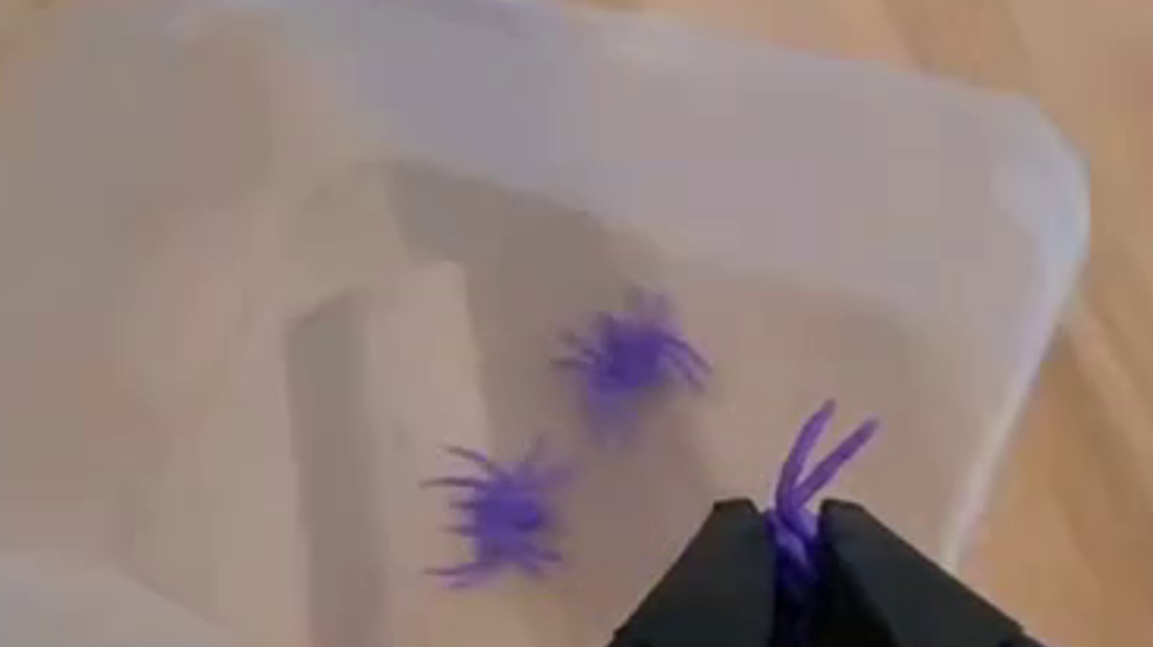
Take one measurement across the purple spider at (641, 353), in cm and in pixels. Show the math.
True span ~ 2.3 cm
Edge pixels: (580, 389), (678, 332)
Apparent span = sqrt((678 - 580)**2 + (389 - 332)**2) = 113 px
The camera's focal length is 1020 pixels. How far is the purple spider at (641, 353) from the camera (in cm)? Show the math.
Distance from the camera = focal length * true span / apparent span = 1020 * 2.3 / 113 = 20.8 cm
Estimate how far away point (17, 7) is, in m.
0.298
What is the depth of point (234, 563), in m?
0.211
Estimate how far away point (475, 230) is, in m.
0.227
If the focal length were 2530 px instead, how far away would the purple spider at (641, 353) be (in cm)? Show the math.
Distance from the camera = focal length * true span / apparent span = 2530 * 2.3 / 113 = 51.5 cm
